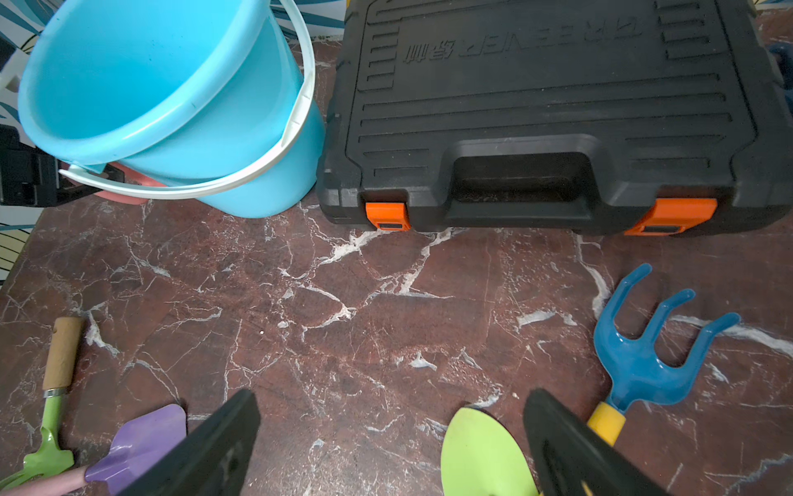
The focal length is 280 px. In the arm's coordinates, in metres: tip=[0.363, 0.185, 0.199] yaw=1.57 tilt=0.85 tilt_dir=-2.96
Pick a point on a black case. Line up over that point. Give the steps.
Black case: at (550, 108)
Going straight down, the gripper lands at: (430, 376)
Error right in the image ≈ 0.114 m
Error up in the image ≈ 0.197 m
Image right, in the arm's axes = (cos(yaw), sin(yaw)) = (cos(1.57), sin(1.57)) = (0.001, 1.000)
Image up, in the arm's axes = (-sin(yaw), cos(yaw)) = (-1.000, 0.001)
Move = error right × image right + error up × image up = 0.114 × (0.001, 1.000) + 0.197 × (-1.000, 0.001) = (-0.197, 0.114) m
New position = tip + move = (0.363, 0.185) + (-0.197, 0.114) = (0.166, 0.299) m
Distance to move = √((-0.197)² + 0.114²) = 0.228 m
Lined up before moving (within 0.02 m)? 0.228 ≥ 0.02, so no
